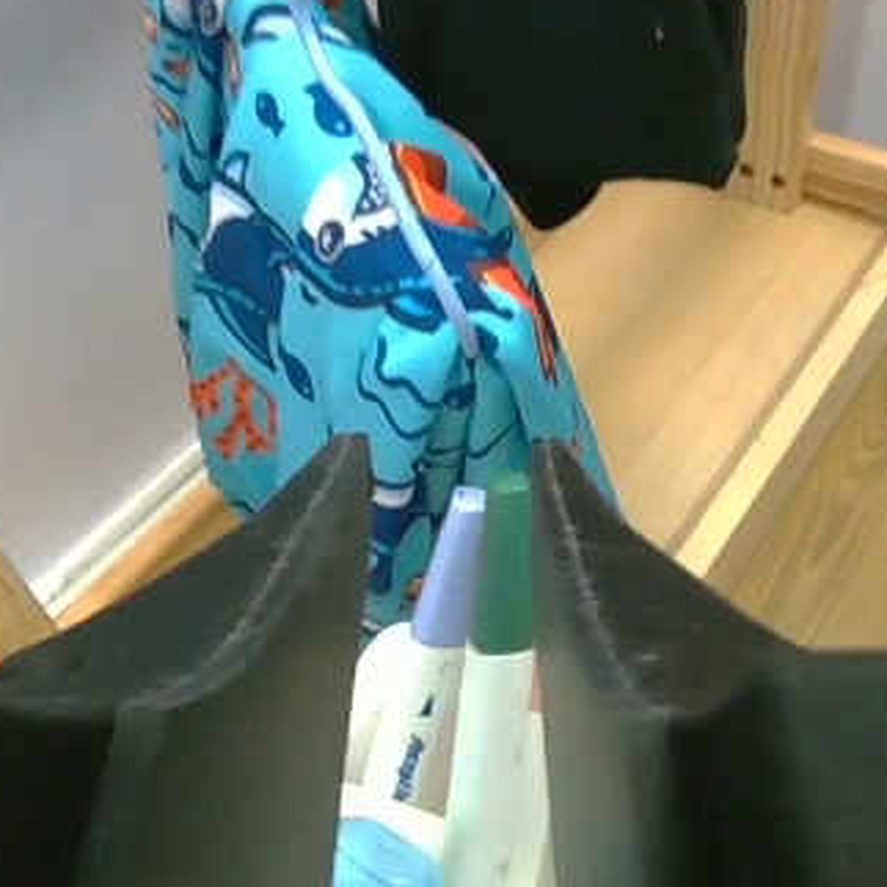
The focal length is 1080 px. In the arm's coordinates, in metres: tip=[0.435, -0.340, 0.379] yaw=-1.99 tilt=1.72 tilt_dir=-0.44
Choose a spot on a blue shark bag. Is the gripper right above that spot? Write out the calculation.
Blue shark bag: at (318, 334)
Spot straight below the gripper: (501, 717)
Gap right in the image ≈ -0.041 m
Gap up in the image ≈ 0.090 m
Image right, in the arm's axes = (cos(yaw), sin(yaw)) = (cos(-1.99), sin(-1.99)) = (-0.407, -0.913)
Image up, in the arm's axes = (-sin(yaw), cos(yaw)) = (0.913, -0.407)
Move = gap right · image right + gap up · image up = -0.041 · (-0.407, -0.913) + 0.090 · (0.913, -0.407) = (0.099, 0.001) m
Goal = tip + move = (0.435, -0.340) + (0.099, 0.001) = (0.534, -0.339) m
Length of the move = √(0.099² + 0.001²) = 0.099 m
Lined up (within 0.02 m)? 0.099 ≥ 0.02, so no
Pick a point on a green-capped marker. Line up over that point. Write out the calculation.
Green-capped marker: at (502, 582)
Spot straight below the gripper: (501, 717)
Gap right in the image ≈ 0.001 m
Gap up in the image ≈ 0.021 m
Image right, in the arm's axes = (cos(yaw), sin(yaw)) = (cos(-1.99), sin(-1.99)) = (-0.407, -0.913)
Image up, in the arm's axes = (-sin(yaw), cos(yaw)) = (0.913, -0.407)
Move = gap right · image right + gap up · image up = 0.001 · (-0.407, -0.913) + 0.021 · (0.913, -0.407) = (0.019, -0.009) m
Goal = tip + move = (0.435, -0.340) + (0.019, -0.009) = (0.454, -0.349) m
Length of the move = √(0.019² + (-0.009)²) = 0.021 m
Lined up before moving (within 0.02 m)? 0.021 ≥ 0.02, so no
